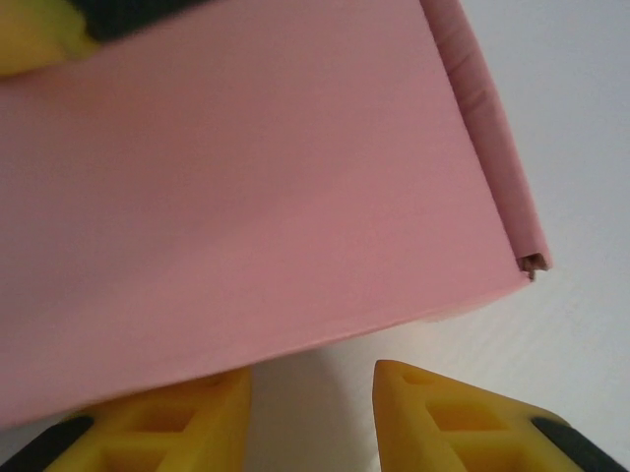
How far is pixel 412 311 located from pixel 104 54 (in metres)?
0.062

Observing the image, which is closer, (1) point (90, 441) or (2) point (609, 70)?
(1) point (90, 441)

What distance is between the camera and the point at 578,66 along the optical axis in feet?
0.633

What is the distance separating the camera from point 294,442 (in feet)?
0.325

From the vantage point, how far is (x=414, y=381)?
3.14 inches

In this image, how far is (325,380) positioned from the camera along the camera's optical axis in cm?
10.6

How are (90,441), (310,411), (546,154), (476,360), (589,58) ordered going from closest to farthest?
(90,441) → (310,411) → (476,360) → (546,154) → (589,58)

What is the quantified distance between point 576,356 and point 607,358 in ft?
0.048

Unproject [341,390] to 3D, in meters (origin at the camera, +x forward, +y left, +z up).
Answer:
(0.106, -0.008, -0.043)

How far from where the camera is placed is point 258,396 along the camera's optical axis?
0.100 metres

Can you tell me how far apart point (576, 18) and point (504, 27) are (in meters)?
0.058

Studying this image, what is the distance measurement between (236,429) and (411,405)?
3.7cm

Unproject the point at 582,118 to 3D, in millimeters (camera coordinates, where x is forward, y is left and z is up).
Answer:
(181, -128, 56)

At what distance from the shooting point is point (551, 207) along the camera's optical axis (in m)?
0.156

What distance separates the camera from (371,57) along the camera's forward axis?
6.1 cm

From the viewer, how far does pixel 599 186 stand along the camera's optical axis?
170 millimetres

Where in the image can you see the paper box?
(257, 188)

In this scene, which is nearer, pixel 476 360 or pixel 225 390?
pixel 225 390
